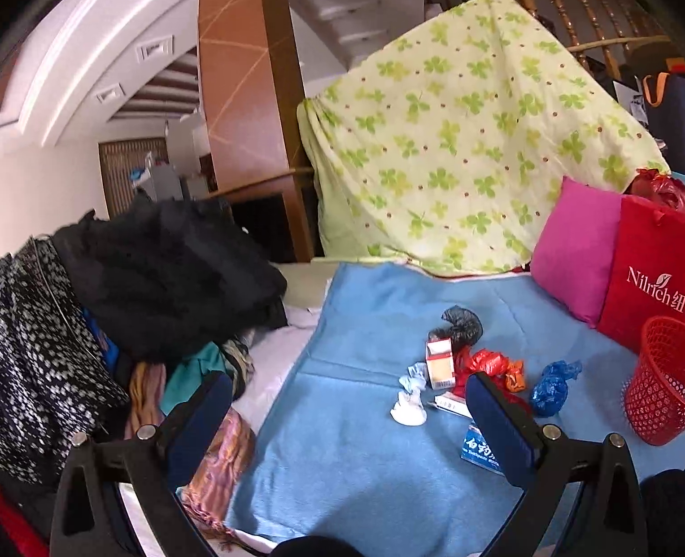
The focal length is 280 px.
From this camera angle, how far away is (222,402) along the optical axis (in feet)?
0.32

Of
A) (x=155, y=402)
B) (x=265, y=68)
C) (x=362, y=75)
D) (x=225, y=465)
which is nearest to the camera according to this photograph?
(x=225, y=465)

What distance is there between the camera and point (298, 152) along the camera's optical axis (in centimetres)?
109.8

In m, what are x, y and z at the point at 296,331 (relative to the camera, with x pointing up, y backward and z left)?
(-0.149, -0.759, 0.129)

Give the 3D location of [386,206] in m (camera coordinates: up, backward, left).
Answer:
(0.283, -1.042, -0.172)

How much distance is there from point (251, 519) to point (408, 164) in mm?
1204

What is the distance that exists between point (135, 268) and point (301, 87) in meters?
1.15

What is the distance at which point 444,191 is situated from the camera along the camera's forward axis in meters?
1.04

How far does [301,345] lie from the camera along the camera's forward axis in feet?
2.25

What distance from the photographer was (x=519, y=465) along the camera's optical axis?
5.6 centimetres

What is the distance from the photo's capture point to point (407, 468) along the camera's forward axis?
1.047ft

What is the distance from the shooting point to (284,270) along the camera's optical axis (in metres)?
1.04

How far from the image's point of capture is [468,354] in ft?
1.57

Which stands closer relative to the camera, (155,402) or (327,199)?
(155,402)

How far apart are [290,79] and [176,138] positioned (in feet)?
13.19

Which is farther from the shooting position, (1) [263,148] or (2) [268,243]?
(2) [268,243]

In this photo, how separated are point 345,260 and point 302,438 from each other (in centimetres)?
70.7

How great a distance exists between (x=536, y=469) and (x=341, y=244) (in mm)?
1212

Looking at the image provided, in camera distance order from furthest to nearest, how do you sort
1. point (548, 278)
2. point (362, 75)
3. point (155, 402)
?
point (362, 75) → point (548, 278) → point (155, 402)

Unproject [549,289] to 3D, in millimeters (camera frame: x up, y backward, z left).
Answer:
(-23, -638, -603)

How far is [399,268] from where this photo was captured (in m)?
0.85

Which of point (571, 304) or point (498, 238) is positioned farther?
point (498, 238)

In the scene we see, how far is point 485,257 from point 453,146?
1.568 feet
